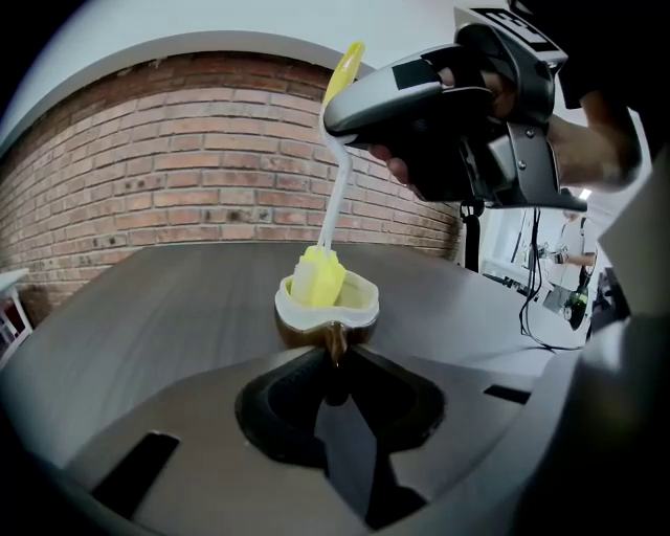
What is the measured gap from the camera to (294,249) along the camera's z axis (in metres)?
0.48

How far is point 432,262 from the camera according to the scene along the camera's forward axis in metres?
0.56

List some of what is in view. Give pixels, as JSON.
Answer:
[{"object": "cup", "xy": [327, 322]}]

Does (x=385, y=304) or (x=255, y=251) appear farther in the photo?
(x=255, y=251)

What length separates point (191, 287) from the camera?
8.31 inches

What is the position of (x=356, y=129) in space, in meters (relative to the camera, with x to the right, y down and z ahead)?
(0.014, -0.091, 0.084)

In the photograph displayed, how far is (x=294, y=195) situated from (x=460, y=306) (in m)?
0.57

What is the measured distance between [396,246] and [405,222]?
15.3 centimetres

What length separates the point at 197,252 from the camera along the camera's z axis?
1.167 feet

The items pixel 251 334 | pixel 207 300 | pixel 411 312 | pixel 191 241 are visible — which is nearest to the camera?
pixel 251 334

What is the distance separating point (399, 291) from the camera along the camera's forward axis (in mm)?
300

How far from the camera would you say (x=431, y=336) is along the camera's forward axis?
18.4 centimetres

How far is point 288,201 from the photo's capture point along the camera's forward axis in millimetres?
512

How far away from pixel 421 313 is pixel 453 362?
0.10 m

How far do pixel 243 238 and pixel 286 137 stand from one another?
37.1 cm

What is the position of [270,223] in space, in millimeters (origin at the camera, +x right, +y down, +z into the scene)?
(-226, -151, 514)

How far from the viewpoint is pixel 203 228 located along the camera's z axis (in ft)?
1.38

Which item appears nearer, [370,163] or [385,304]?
[385,304]
